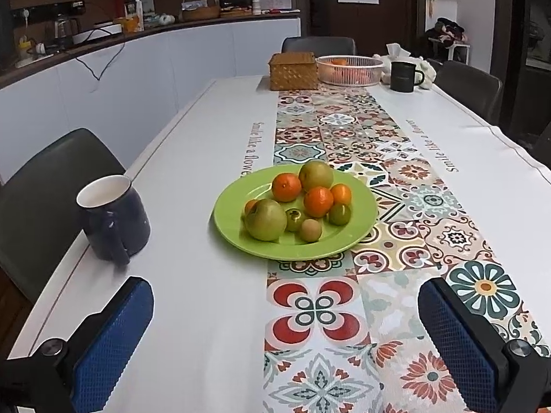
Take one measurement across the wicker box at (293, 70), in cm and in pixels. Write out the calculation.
True size: about 15.3 cm
Endpoints: (270, 71), (317, 70)
Size in pixels = sqrt((317 - 270)^2 + (71 - 70)^2) = 47 px
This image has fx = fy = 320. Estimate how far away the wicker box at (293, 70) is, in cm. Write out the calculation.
Depth = focal length * true size / size in pixels = 320 * 15.3 / 47 = 104.2 cm
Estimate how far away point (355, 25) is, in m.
2.266
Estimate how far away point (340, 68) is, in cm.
101.5
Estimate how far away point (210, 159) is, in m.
0.612
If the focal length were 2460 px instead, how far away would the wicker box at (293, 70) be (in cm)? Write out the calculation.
Depth = focal length * true size / size in pixels = 2460 * 15.3 / 47 = 800.8 cm
